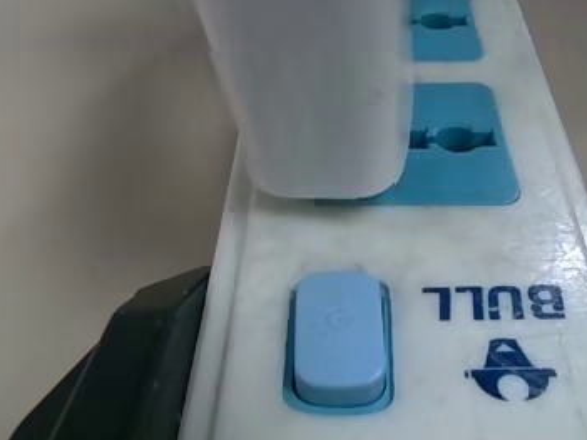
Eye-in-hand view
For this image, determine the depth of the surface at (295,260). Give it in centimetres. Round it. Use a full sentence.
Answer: Looking through the camera, the surface at (295,260) is about 9 cm away.
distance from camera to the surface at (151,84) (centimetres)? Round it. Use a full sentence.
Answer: The z-distance from the camera to the surface at (151,84) is 18 cm.
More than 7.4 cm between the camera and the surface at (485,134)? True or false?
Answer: True
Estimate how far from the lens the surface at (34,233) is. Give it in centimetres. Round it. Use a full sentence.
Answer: The distance between the lens and the surface at (34,233) is 14 cm.
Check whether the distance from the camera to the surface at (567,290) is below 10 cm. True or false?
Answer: True
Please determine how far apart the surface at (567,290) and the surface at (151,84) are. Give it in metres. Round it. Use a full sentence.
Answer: The direct distance between the surface at (567,290) and the surface at (151,84) works out to 0.13 m.
